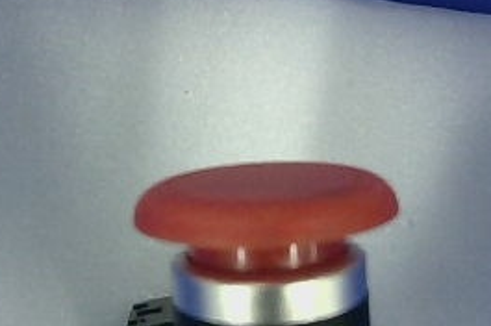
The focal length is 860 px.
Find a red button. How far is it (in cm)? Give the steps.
Pixel: (265, 206)
Edge pixels: (136, 218), (391, 218)
Size in the image = 391 − 136 = 255 px
Physical size ≈ 4.4 cm
Distance from the camera = focal length × physical size ÷ size in the image = 860 × 4.4 ÷ 255 = 14.8 cm
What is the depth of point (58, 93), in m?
0.205
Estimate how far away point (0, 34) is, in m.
0.203
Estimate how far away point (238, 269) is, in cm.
14.1
